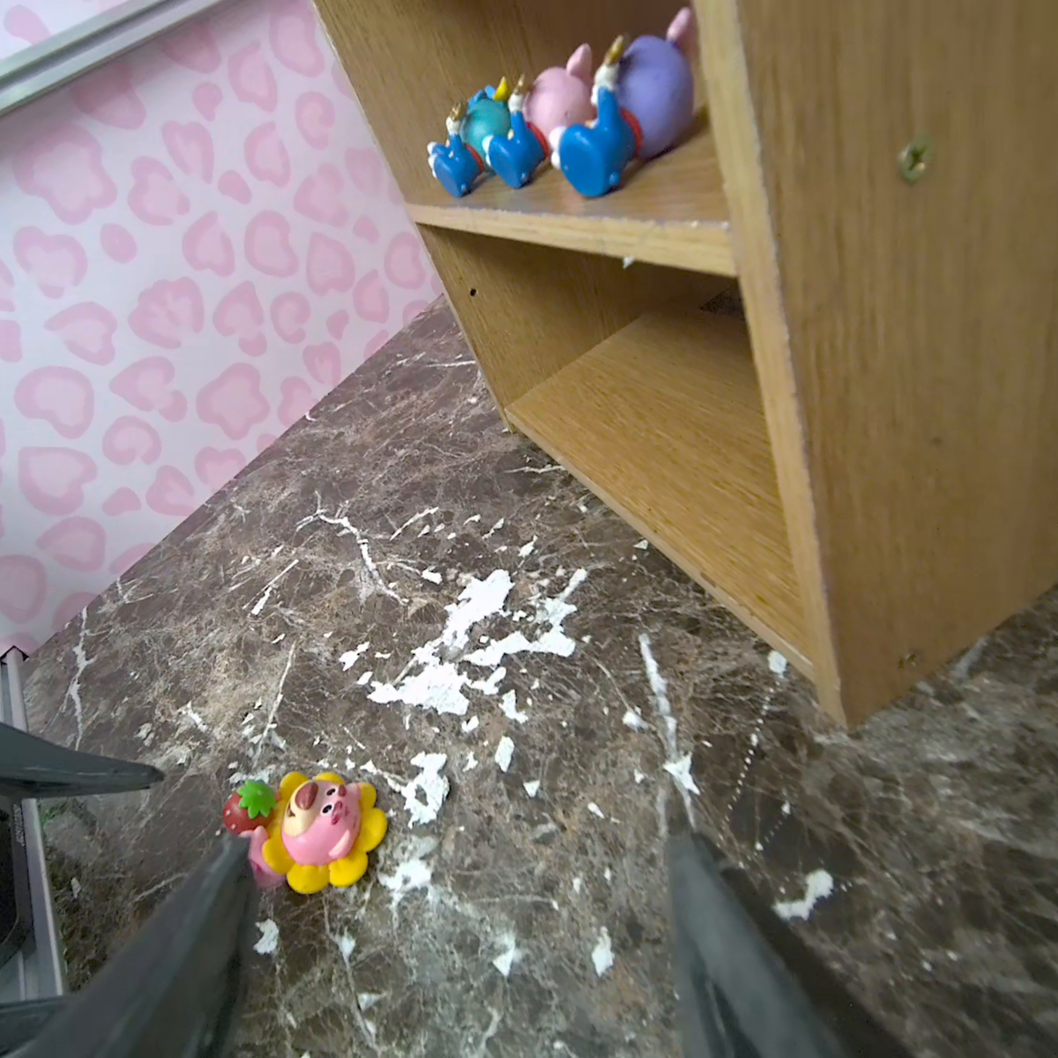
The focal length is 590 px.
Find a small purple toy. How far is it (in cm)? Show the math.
Location: (643, 82)
Edge pixels: (595, 74), (682, 132)
Span in pixels = √((682 − 595)² + (132 − 74)²) = 105 px
Actual span ≈ 3.1 cm
Distance from the camera = focal length × actual span / span in pixels = 590 × 3.1 / 105 = 17.4 cm
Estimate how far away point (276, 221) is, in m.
0.74
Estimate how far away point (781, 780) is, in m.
0.21
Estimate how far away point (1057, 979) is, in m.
0.15
